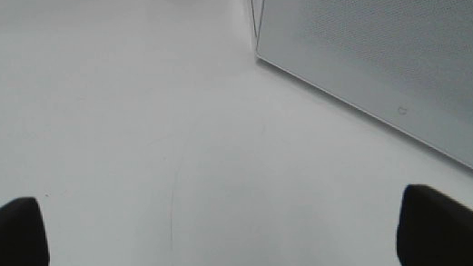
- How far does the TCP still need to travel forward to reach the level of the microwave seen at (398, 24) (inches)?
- 11.5 in
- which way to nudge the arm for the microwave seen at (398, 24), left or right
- Right
